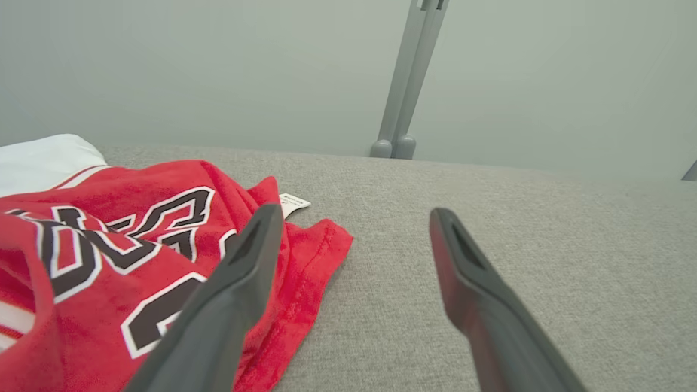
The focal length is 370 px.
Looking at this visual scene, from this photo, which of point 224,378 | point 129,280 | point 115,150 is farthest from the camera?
point 115,150

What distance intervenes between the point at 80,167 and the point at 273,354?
199 mm

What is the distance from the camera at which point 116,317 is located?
0.436ft

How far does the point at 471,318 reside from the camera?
7.6 cm

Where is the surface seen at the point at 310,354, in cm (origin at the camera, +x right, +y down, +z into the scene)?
(-1.8, 7.5, 17.1)

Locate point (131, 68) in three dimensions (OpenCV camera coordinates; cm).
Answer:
(-30.2, -17.7, 49.8)

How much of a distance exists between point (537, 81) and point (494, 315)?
0.732 metres

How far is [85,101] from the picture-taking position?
50.8 centimetres

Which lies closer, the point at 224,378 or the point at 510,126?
the point at 224,378

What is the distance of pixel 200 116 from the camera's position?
0.563 m

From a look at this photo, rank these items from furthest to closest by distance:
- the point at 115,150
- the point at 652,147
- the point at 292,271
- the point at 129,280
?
the point at 652,147 > the point at 115,150 > the point at 292,271 > the point at 129,280

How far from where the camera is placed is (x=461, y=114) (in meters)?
0.689

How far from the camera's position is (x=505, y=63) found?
2.117 feet

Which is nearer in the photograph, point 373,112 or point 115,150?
point 115,150

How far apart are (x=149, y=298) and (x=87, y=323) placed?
24 millimetres

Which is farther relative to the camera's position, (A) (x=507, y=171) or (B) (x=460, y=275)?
(A) (x=507, y=171)

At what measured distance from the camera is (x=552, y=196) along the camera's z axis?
1.139ft

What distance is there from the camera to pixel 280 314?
0.587 feet

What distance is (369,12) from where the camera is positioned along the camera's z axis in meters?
0.530

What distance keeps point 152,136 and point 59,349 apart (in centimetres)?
52.0

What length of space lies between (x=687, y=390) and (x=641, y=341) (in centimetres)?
3.0

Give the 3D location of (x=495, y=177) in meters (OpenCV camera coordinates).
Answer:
(0.144, -0.018, 0.363)

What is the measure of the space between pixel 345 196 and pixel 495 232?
0.116 meters
